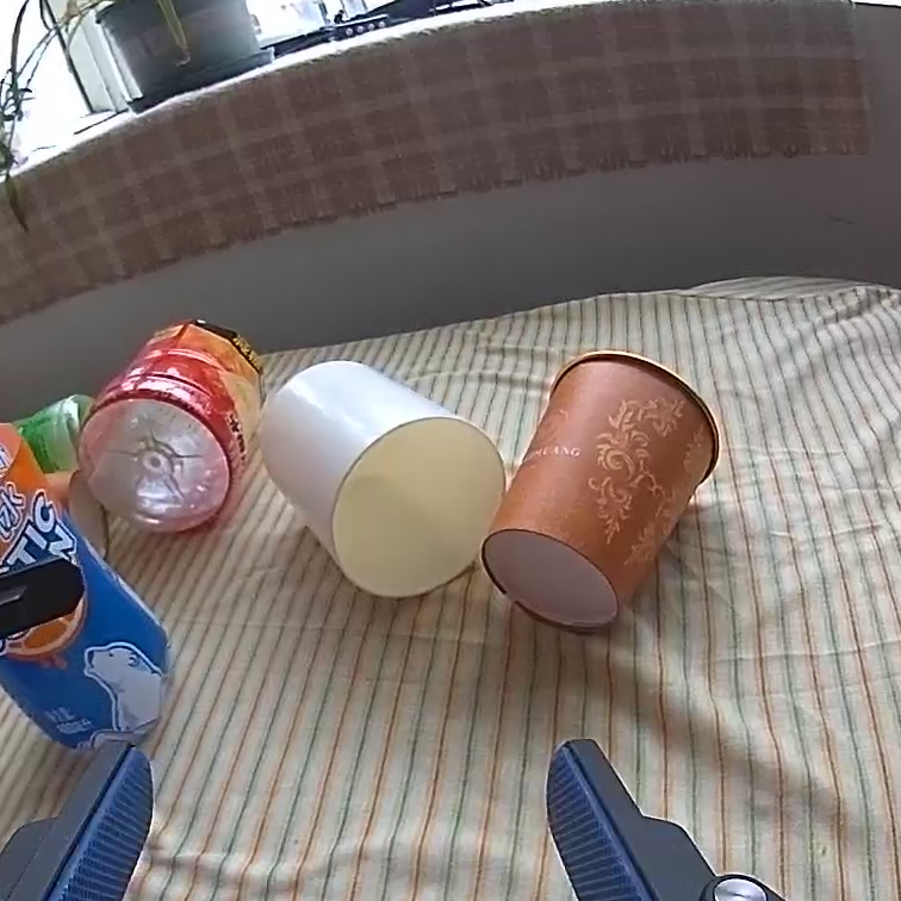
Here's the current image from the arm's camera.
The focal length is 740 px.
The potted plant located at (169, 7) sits 49 cm from the camera.
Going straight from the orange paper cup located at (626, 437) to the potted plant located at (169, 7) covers 57 cm.
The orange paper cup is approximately 6 cm in width.
